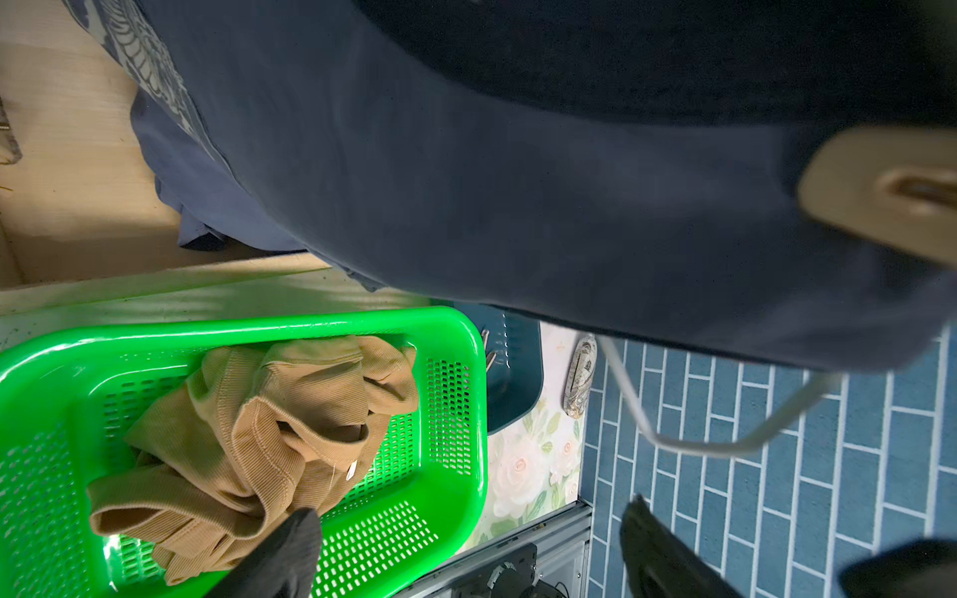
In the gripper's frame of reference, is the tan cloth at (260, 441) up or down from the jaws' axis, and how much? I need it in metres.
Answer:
down by 0.105
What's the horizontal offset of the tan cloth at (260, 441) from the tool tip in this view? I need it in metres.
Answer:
left by 0.158
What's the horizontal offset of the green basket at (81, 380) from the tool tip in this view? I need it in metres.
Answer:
left by 0.283
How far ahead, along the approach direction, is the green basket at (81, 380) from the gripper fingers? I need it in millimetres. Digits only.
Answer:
138
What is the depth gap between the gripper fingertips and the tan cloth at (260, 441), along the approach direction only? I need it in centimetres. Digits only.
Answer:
12.8
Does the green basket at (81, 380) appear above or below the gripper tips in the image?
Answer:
above
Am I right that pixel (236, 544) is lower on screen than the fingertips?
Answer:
yes
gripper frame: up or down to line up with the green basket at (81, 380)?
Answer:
down
